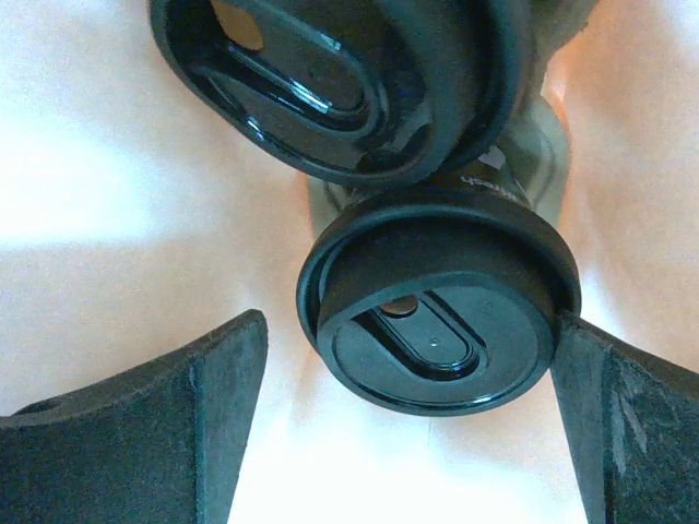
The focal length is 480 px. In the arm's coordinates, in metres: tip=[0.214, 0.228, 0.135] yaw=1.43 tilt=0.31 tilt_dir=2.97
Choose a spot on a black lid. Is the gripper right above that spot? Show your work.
Black lid: at (439, 283)
Spot straight below the gripper: (406, 318)
Gap right in the image ≈ 0.009 m
Gap up in the image ≈ 0.023 m
Image right, in the arm's axes = (cos(yaw), sin(yaw)) = (cos(1.43), sin(1.43)) = (0.140, 0.990)
Image up, in the arm's axes = (-sin(yaw), cos(yaw)) = (-0.990, 0.140)
Move = gap right · image right + gap up · image up = 0.009 · (0.140, 0.990) + 0.023 · (-0.990, 0.140) = (-0.022, 0.012) m
Target = tip + move = (0.214, 0.228) + (-0.022, 0.012) = (0.192, 0.240) m
Distance to move = √((-0.022)² + 0.012²) = 0.025 m
Lined up (within 0.02 m)? 0.025 ≥ 0.02, so no
